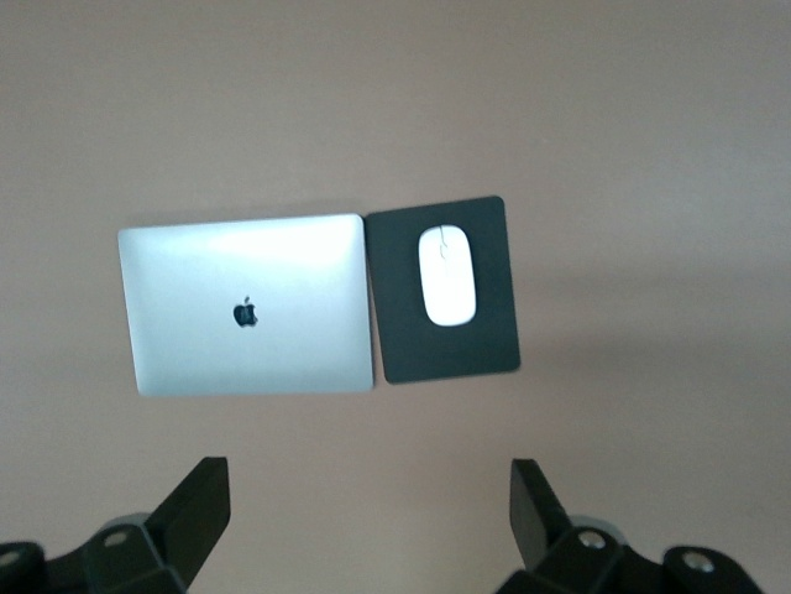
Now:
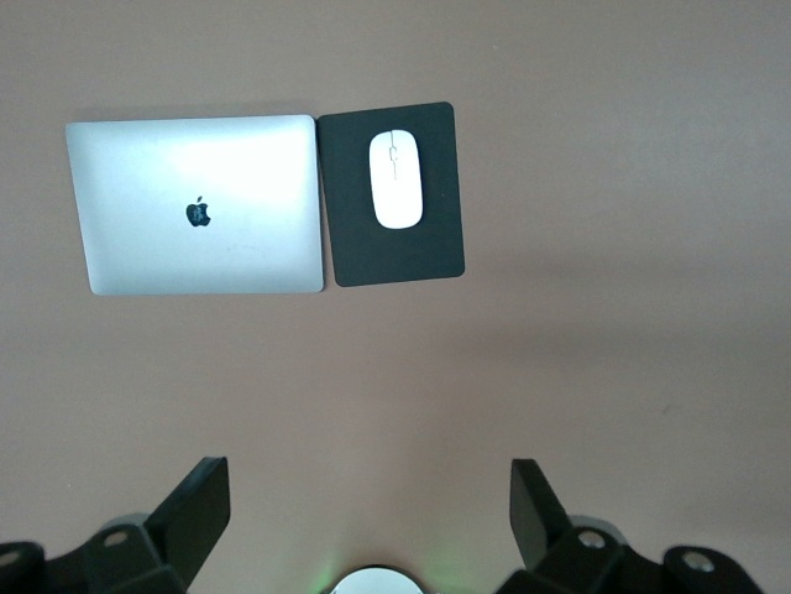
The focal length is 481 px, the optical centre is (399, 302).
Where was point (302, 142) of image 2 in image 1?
[349, 241]
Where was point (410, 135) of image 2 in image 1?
[461, 230]
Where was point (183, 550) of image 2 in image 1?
on the gripper
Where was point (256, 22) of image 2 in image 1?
[303, 127]
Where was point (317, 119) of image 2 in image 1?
[364, 217]
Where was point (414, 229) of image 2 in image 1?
[466, 325]
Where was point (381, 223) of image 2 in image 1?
[432, 320]
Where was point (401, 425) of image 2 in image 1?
[456, 528]
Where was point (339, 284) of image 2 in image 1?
[389, 381]
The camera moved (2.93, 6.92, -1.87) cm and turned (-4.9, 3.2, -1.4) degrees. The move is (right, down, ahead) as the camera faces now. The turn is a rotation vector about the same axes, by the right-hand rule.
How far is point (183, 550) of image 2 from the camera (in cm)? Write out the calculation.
Match in image 1: it moves with the camera, so can't triangulate
Depth ~ 12.1 cm
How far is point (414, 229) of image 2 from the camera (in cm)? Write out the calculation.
Match in image 1: (466, 325)
Lens distortion: small
With the camera's turn undone = (466, 325) rotated by (4.9, -3.2, 1.4) degrees = (439, 285)
Shift in y = 285 - 229 = 56 px
Pixels from centre = 285 - 302 = -17 px
Depth = (focal length * move down - pixels from centre * move ahead) / shift = (481 * 6.92 - (-17) * (-1.87)) / 56 = (3328.52 - 31.79) / 56 = 3296.73 / 56 = 58.9 cm
